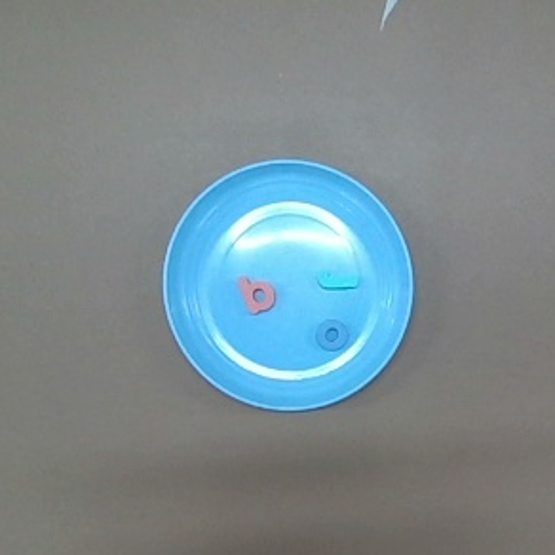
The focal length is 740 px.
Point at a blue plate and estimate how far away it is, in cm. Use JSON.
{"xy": [287, 270], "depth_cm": 60.0}
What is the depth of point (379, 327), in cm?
60.1
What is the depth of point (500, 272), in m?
0.61
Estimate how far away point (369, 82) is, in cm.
58.7
